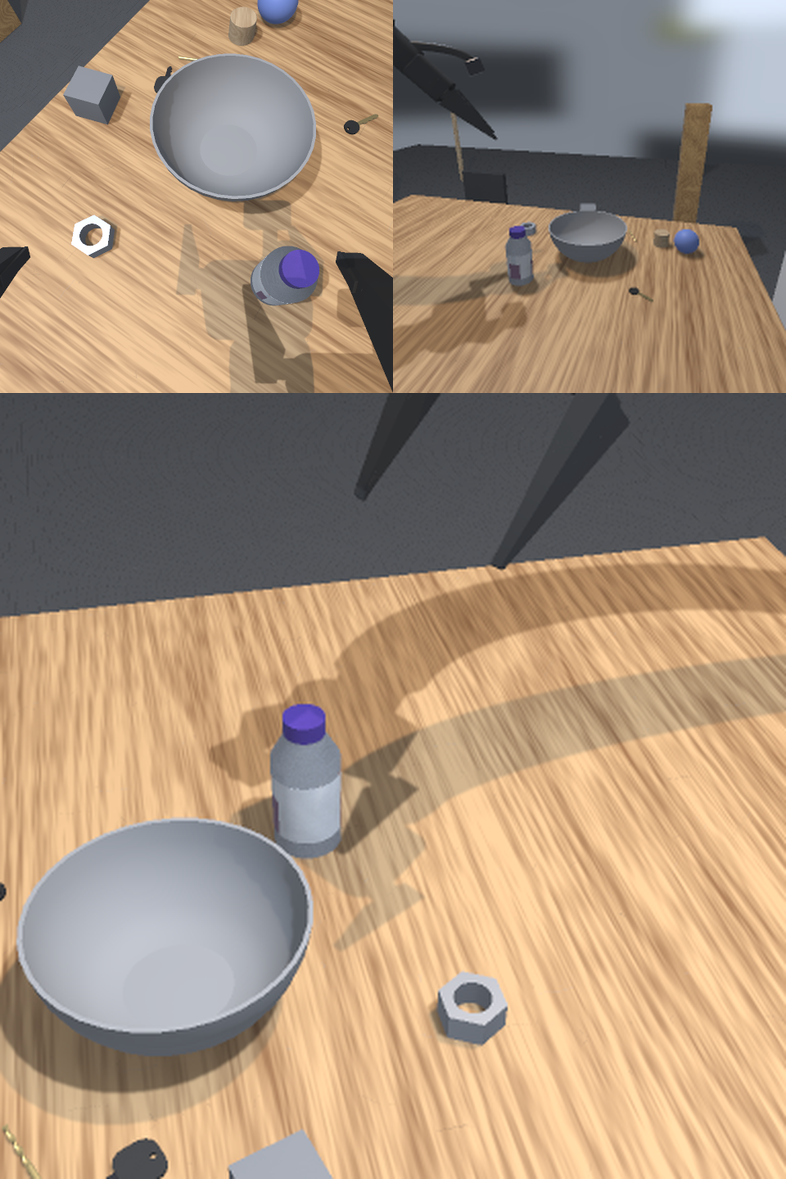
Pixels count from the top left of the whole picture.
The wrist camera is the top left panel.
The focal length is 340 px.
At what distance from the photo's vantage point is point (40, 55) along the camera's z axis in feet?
4.929

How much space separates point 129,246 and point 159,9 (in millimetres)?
352

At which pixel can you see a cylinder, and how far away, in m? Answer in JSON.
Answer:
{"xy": [242, 26], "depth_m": 0.453}

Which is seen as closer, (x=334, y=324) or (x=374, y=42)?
(x=334, y=324)

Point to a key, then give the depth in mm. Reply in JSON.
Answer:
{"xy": [355, 124], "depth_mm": 437}

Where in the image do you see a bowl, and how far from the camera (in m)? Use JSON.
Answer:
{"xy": [233, 127], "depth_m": 0.436}

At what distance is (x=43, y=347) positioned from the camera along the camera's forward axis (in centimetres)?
35.6

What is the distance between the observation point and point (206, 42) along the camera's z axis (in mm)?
487

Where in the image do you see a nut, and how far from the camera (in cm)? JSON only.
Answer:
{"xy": [84, 230], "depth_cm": 38.4}

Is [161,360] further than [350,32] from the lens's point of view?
No

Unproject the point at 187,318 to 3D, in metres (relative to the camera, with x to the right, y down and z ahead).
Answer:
(-0.010, 0.130, 0.363)

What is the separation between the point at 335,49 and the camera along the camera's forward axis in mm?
482

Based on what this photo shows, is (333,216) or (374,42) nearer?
(333,216)

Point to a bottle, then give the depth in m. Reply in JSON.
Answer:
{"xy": [285, 276], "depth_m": 0.268}

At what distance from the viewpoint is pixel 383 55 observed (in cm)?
47.8

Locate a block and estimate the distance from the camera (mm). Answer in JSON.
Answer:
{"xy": [92, 95], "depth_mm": 406}

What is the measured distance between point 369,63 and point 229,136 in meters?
0.237

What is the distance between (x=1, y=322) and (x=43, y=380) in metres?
0.074

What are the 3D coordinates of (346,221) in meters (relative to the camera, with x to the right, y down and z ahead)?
(0.177, 0.030, 0.397)

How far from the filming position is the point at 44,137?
17.21 inches

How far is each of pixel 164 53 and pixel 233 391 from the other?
428 millimetres

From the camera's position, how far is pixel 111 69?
47.2 cm

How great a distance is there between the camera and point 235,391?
0.340m
